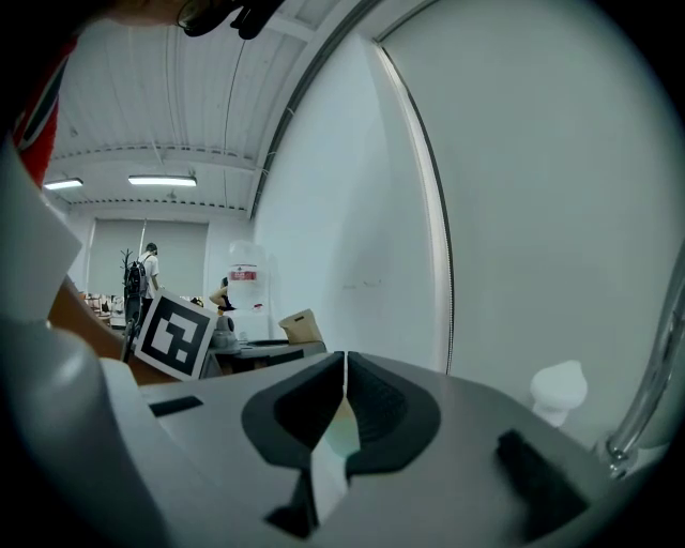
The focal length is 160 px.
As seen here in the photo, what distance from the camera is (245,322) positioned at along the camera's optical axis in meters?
0.942

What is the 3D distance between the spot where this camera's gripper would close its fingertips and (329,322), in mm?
311

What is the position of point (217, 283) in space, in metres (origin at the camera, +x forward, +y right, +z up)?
(3.115, -2.874, -0.209)

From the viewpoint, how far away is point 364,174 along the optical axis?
0.311m

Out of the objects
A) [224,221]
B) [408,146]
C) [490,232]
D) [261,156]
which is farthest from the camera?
[224,221]

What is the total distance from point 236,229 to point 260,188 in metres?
1.403

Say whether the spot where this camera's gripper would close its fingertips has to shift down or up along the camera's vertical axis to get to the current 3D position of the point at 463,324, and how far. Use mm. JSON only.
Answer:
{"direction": "down", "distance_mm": 46}

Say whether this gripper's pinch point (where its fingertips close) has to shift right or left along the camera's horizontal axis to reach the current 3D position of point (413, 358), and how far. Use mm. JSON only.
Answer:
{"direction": "right", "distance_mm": 120}

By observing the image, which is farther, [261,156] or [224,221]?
[224,221]

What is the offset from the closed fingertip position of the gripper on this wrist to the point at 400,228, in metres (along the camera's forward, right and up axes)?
(0.142, 0.098, 0.127)

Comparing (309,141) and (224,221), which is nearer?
(309,141)

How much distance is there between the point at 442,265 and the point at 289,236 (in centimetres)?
67.2

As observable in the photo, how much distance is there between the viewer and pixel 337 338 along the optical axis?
37.0 cm

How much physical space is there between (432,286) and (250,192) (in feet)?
10.742

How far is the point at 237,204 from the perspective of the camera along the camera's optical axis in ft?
10.480

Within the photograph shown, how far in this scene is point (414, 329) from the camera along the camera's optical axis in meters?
0.242

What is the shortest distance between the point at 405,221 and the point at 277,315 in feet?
2.900

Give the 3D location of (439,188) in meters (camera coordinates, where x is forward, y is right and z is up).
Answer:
(0.311, 0.214, 0.192)

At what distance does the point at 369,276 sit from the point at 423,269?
0.315 feet

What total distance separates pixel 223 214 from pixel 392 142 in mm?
4317

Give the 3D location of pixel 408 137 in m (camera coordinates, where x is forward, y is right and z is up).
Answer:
(0.310, 0.155, 0.332)

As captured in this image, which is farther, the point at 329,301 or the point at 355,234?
the point at 329,301

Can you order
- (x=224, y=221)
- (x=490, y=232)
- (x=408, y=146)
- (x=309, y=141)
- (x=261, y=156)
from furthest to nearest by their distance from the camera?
(x=224, y=221), (x=261, y=156), (x=309, y=141), (x=408, y=146), (x=490, y=232)

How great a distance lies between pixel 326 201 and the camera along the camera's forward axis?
44.7 centimetres

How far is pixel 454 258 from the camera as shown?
0.289 m

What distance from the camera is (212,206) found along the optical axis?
9.768 ft

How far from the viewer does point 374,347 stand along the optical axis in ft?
0.894
